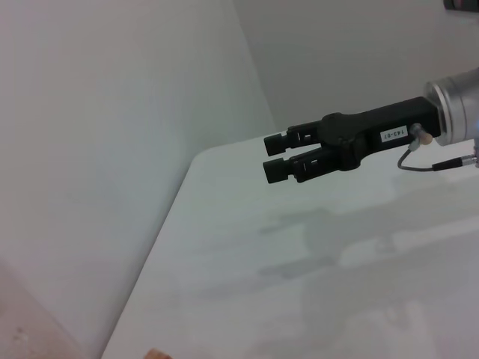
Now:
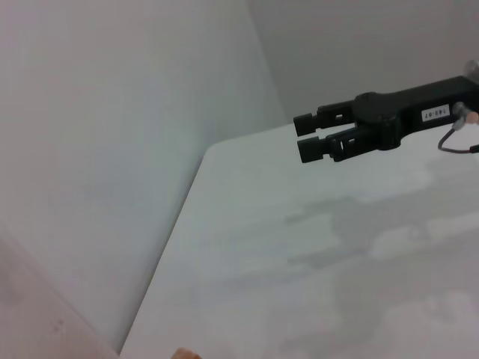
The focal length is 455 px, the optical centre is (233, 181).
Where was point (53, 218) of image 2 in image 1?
[36, 223]
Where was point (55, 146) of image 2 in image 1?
[40, 156]
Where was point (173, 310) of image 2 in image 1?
[150, 313]
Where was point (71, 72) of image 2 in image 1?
[59, 85]
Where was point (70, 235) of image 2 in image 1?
[53, 240]
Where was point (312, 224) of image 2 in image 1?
[286, 233]
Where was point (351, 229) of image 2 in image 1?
[322, 240]
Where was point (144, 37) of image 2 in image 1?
[134, 50]
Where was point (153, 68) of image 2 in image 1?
[141, 80]
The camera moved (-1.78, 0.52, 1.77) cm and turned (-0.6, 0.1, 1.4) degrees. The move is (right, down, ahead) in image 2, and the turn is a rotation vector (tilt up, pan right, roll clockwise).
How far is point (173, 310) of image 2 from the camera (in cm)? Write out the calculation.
Same point in image 1: (150, 313)
Lens distortion: small
With the camera's turn undone = (150, 313) rotated by (0.6, -0.1, -1.4) degrees = (153, 310)
Disparity in x = 153 - 173 = -20 px
Pixels from centre = 153 - 233 = -80 px
Depth = (focal length × move right - pixels from centre × move ahead) / disparity = (455 × (-1.78) - (-80) × 1.77) / (-20) = (-809.9 - (-141.6)) / (-20) = -668.3 / (-20) = 33.4 cm
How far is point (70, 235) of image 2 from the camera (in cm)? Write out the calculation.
Same point in image 1: (53, 240)
Lens distortion: small
With the camera's turn undone = (53, 240) rotated by (0.6, -0.1, -1.4) degrees = (54, 240)
Disparity in x = 54 - 70 = -16 px
Pixels from centre = 54 - 233 = -179 px
Depth = (focal length × move right - pixels from centre × move ahead) / disparity = (455 × (-1.78) - (-179) × 1.77) / (-16) = (-809.9 - (-316.83)) / (-16) = -493.07 / (-16) = 30.8 cm
